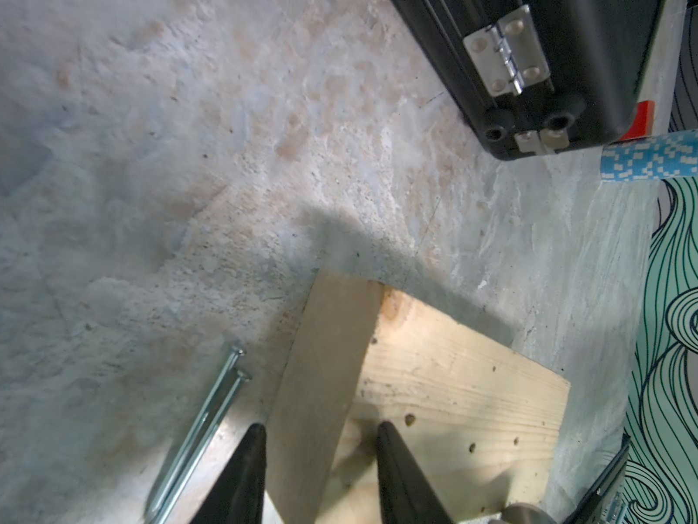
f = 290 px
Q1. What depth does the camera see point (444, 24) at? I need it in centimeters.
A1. ~14.0cm

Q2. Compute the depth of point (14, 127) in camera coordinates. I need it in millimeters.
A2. ~62mm

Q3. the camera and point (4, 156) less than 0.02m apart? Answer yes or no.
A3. No

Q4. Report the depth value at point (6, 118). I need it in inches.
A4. ~2.4in

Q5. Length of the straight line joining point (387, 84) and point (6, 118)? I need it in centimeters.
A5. ~12.9cm

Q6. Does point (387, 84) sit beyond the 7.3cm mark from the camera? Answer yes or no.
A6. Yes

